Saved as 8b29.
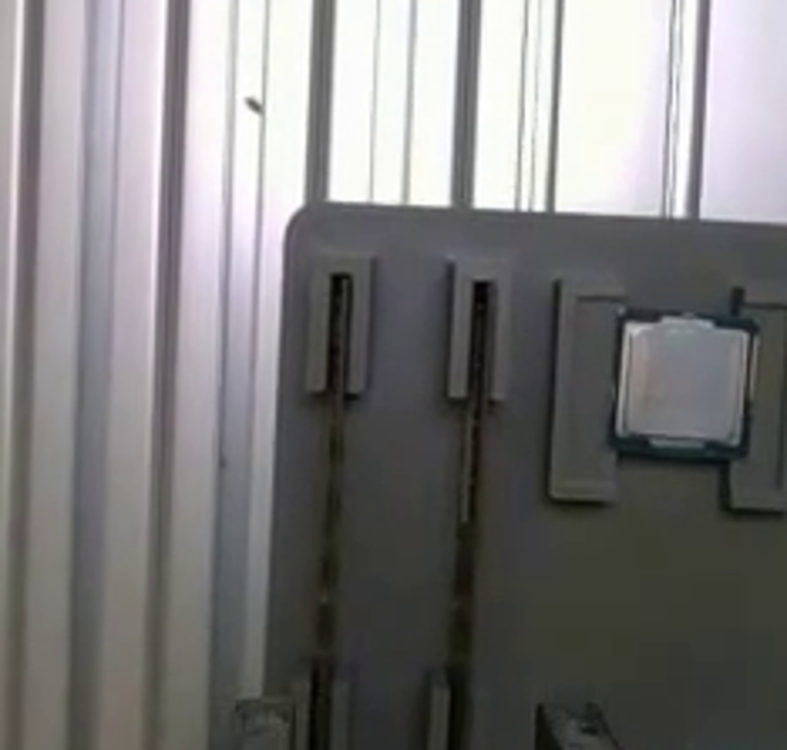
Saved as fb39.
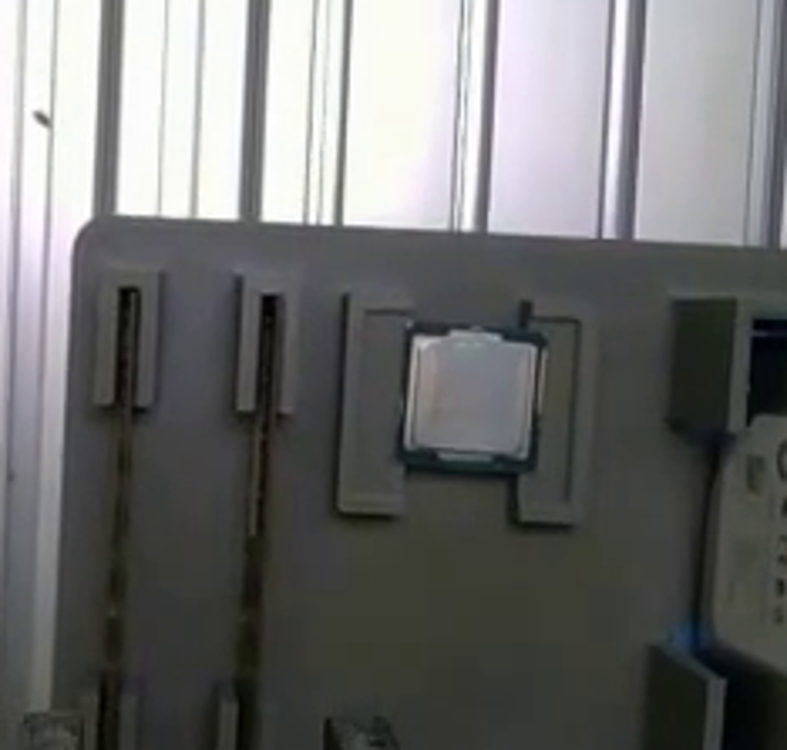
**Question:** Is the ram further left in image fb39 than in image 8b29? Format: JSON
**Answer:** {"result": "yes"}

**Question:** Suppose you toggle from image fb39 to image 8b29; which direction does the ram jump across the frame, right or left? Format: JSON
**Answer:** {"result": "right"}

